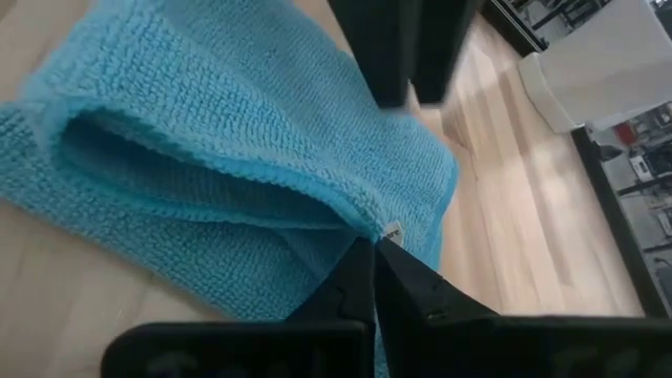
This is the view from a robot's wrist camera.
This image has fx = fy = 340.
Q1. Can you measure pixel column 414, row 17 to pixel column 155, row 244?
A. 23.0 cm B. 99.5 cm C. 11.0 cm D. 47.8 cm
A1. C

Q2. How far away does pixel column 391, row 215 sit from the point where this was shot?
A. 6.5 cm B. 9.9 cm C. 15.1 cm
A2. C

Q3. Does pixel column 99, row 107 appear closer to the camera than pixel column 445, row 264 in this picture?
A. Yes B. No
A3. A

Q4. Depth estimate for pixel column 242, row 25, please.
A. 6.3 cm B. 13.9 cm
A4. B

